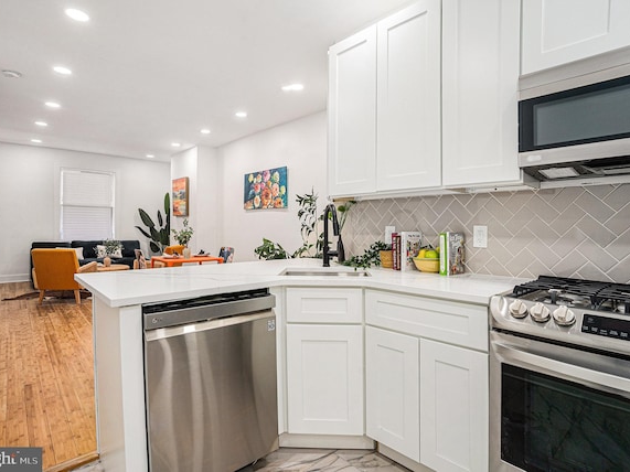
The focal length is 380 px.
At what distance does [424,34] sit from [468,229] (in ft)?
3.63

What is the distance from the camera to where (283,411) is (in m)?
1.98

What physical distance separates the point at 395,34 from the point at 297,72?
156cm

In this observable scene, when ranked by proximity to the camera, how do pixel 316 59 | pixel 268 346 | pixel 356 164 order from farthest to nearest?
1. pixel 316 59
2. pixel 356 164
3. pixel 268 346

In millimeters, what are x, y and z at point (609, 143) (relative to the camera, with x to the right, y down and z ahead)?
(1043, -326, 1320)

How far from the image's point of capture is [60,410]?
2.42 metres

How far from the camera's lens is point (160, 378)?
1513mm

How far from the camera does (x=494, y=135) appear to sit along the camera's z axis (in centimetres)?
174

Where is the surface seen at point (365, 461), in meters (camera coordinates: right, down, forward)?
(0.26, 1.16, 1.92)

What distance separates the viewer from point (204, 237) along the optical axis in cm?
673

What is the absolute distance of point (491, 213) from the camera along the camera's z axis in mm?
2093

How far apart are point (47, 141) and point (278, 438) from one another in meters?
7.32

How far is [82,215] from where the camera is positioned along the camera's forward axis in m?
7.97

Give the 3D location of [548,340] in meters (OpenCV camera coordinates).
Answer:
(0.80, 0.36, 1.28)

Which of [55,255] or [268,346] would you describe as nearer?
[268,346]

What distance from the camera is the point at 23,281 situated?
750 cm

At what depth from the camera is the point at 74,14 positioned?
103 inches

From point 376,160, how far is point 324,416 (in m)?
1.47

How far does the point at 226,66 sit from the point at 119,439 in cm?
303

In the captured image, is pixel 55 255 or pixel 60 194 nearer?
pixel 55 255

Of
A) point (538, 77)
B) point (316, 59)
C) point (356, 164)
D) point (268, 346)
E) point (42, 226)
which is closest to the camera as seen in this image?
point (538, 77)

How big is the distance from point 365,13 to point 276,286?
1912mm

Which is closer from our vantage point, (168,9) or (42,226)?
(168,9)
